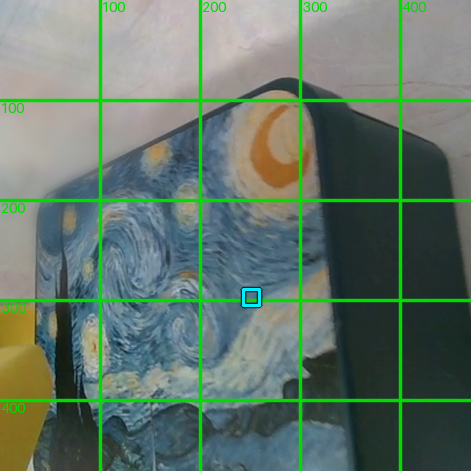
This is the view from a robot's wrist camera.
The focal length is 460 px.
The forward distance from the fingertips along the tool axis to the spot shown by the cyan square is 2.2 centimeters.
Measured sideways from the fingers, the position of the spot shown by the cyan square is 0.6 centimeters to the left.
